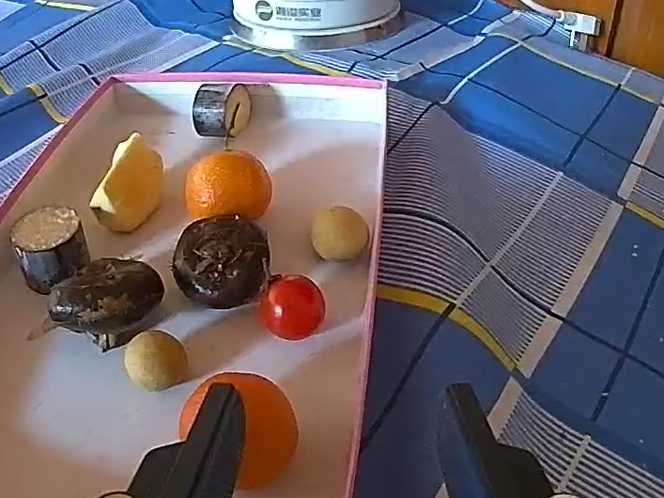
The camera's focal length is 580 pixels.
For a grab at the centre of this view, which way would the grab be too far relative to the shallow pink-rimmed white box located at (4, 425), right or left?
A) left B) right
B
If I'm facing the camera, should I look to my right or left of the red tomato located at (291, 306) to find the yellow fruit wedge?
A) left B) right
B
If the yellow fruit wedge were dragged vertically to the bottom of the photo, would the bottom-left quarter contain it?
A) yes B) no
A
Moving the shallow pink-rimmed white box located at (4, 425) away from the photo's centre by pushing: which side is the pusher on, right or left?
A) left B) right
B
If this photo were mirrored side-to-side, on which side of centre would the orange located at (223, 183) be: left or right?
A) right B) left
A
